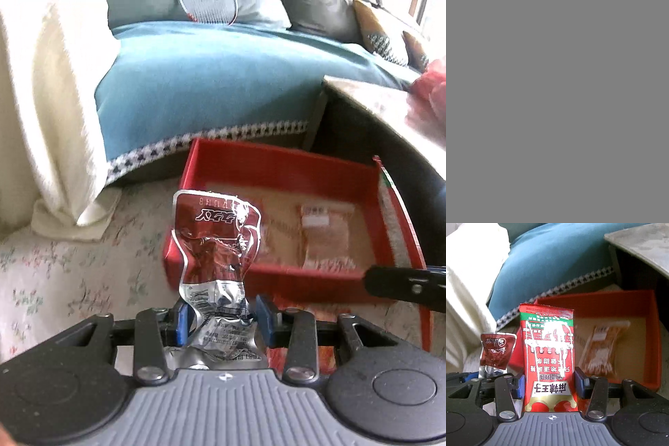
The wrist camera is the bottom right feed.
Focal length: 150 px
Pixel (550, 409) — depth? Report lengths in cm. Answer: 11.0 centimetres
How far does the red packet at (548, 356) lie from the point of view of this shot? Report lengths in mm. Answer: 118 millimetres
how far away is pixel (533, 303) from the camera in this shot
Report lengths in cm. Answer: 37.1 centimetres
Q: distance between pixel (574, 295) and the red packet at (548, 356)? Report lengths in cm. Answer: 22.5 centimetres
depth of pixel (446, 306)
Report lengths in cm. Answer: 32.1 centimetres
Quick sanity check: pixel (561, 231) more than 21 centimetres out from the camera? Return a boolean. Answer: True
